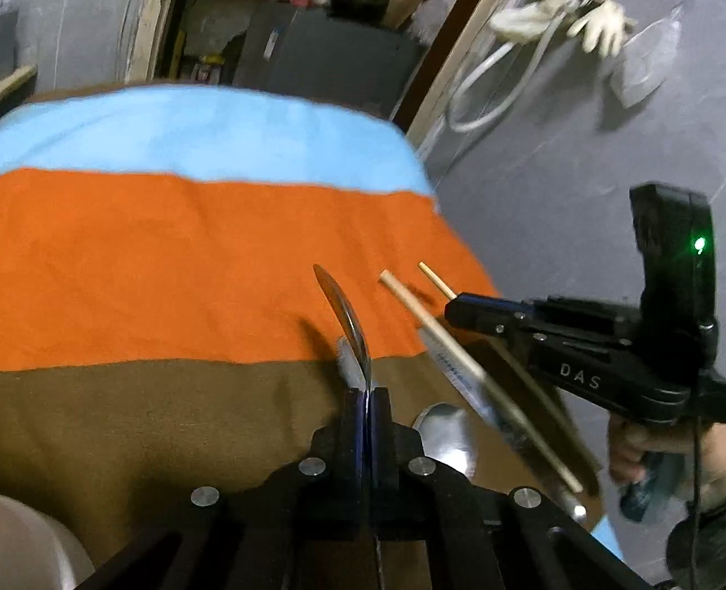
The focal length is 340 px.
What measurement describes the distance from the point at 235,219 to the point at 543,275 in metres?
0.714

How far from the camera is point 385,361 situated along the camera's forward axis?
0.176 meters

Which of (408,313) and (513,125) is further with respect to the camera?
(513,125)

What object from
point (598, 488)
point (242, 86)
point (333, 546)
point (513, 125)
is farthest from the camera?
point (242, 86)

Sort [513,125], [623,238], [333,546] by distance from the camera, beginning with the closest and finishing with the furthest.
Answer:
1. [333,546]
2. [623,238]
3. [513,125]

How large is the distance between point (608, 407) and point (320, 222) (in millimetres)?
207

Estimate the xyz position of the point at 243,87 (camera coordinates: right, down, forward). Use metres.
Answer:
(-0.451, -0.797, 1.079)

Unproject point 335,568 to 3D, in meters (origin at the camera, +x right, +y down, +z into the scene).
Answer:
(-0.010, 0.100, 0.096)

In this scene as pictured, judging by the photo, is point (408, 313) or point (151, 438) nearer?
point (151, 438)

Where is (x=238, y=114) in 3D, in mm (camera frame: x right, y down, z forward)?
(-117, -172, 276)

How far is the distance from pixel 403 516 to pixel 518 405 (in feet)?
0.515

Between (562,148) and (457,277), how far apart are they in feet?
2.029

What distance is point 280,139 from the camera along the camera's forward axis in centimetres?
28.2

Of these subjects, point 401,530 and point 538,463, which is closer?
point 401,530

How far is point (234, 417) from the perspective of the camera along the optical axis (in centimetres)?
12.4

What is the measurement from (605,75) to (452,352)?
0.766 meters

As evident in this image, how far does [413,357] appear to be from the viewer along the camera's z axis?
18.6cm

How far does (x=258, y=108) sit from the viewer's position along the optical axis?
293mm

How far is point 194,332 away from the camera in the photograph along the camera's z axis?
142mm

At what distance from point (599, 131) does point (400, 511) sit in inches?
31.49

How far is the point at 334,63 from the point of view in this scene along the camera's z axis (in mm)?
913

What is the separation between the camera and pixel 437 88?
2.507 feet

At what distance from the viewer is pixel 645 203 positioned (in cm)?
13.7
